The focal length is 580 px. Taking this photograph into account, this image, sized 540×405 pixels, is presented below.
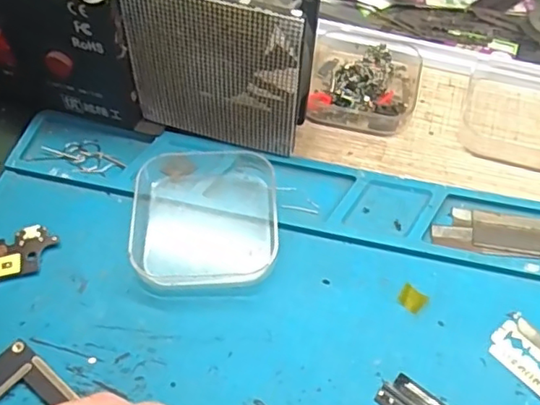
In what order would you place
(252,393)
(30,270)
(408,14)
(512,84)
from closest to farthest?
1. (252,393)
2. (30,270)
3. (512,84)
4. (408,14)

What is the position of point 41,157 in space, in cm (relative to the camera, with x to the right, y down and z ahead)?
(-11.1, -2.2, 28.5)

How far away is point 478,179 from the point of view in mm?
288

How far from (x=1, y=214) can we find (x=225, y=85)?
118mm

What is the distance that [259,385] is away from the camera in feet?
0.733

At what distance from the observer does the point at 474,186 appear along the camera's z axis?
0.286 metres

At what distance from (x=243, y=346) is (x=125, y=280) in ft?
0.191

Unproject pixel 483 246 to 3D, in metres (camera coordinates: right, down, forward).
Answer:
(0.097, 0.020, 0.259)

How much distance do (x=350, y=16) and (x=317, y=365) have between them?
0.229 metres

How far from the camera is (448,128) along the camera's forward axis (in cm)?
30.8

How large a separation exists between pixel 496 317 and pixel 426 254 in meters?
0.038

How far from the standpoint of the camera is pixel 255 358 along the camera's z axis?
23.0 centimetres

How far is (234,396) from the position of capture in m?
0.221

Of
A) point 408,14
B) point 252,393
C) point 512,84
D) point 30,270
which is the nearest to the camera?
point 252,393

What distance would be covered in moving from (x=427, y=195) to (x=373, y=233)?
1.39 inches

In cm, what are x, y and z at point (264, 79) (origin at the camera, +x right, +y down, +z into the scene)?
(-0.2, -5.4, 25.4)

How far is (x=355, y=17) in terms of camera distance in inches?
14.30

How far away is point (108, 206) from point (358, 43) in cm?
16.8

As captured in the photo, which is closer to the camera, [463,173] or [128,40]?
[128,40]

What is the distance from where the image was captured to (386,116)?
30.9 cm

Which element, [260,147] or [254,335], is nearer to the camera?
[254,335]

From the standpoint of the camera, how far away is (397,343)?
0.233 m

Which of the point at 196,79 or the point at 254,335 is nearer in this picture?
the point at 254,335
